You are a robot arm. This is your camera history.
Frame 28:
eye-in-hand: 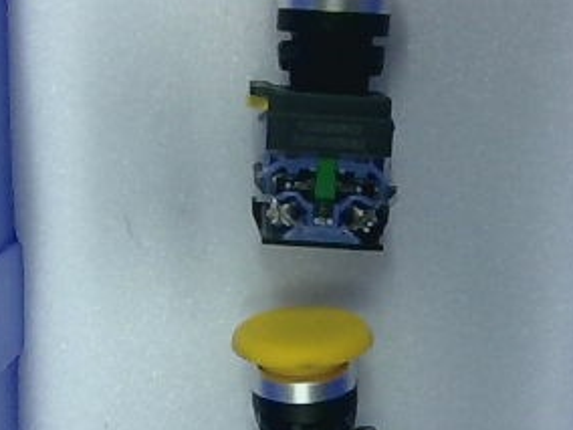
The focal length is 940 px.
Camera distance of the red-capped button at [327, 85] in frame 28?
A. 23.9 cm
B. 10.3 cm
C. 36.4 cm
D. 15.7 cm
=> A
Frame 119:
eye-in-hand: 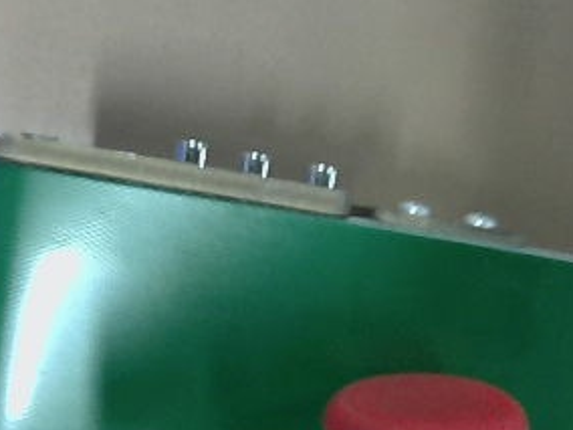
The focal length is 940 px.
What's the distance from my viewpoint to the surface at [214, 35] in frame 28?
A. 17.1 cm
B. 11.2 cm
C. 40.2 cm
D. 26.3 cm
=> D
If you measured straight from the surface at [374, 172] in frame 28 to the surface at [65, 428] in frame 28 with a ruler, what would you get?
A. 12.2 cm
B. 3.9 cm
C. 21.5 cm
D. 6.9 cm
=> A
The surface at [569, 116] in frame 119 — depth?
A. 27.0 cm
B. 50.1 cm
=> A
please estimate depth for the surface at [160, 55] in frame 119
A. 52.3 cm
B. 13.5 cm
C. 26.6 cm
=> C
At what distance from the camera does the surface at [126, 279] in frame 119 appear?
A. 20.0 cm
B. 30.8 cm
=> A
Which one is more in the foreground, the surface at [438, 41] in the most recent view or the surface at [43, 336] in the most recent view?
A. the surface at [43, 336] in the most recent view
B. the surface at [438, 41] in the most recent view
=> A
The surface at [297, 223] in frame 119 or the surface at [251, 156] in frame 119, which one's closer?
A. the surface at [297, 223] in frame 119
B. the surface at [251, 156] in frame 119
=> A
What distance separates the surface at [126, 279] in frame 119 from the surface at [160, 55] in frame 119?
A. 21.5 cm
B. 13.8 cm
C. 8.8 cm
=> C
